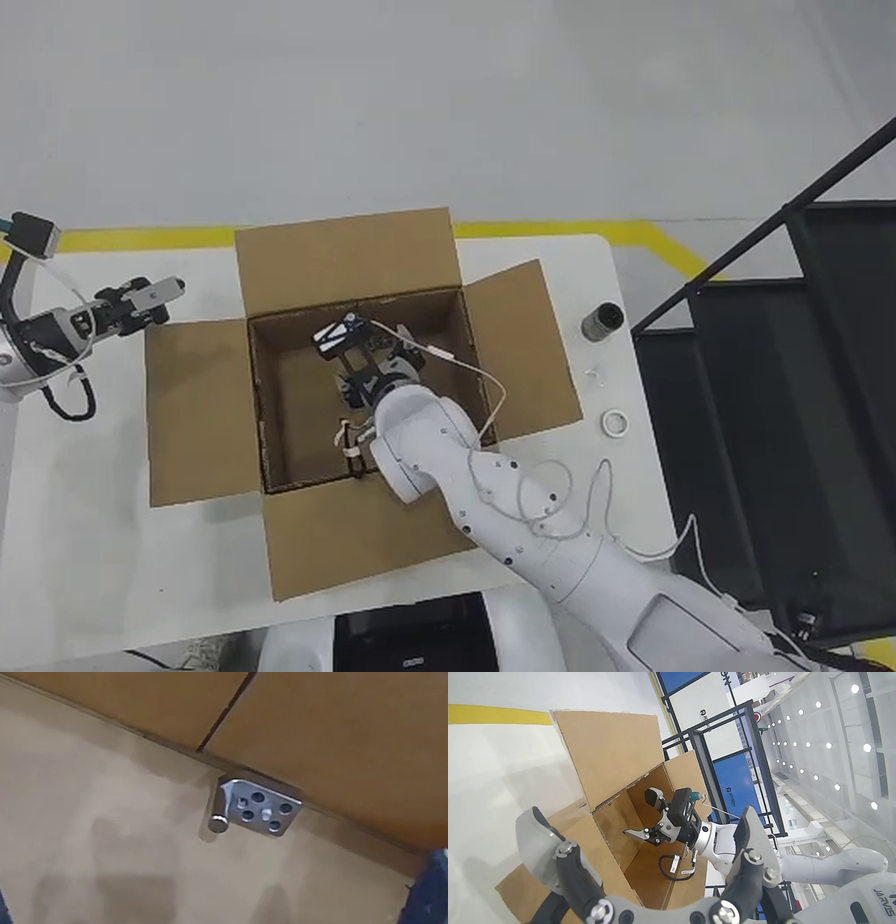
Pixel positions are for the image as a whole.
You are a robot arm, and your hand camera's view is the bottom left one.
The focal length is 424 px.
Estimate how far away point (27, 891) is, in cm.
20.7
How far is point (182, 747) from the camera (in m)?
0.21
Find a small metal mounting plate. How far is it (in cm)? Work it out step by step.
Pixel: (255, 811)
Edge pixels: (211, 803), (301, 809)
Span in the image = sqrt((301 - 211)^2 + (809 - 803)^2) = 90 px
Real span ≈ 4.5 cm
Depth = focal length * real span / span in the image = 424 * 4.5 / 90 = 21.2 cm
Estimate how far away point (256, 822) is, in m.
0.22
